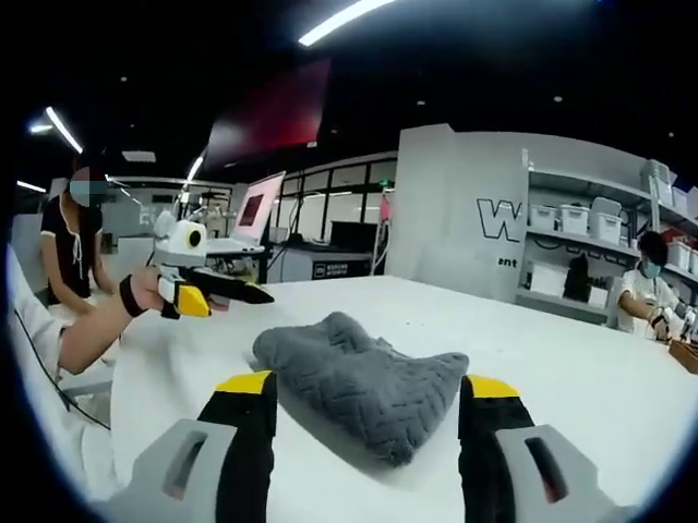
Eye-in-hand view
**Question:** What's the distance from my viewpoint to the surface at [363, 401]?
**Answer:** 15.1 cm

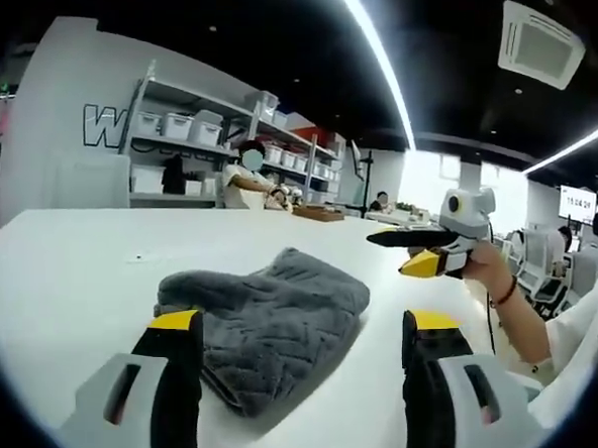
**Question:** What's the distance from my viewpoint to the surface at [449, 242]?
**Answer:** 23.8 cm

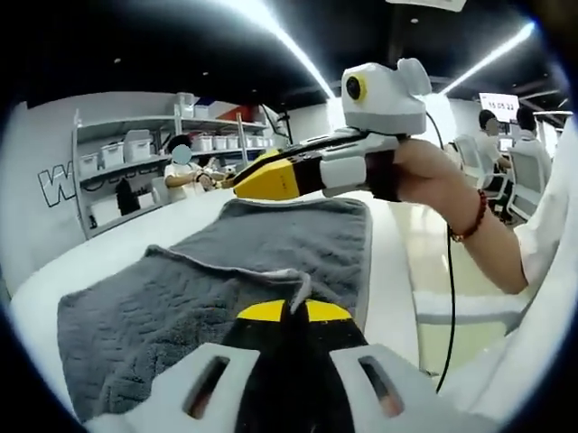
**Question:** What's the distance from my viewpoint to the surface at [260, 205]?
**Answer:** 43.7 cm

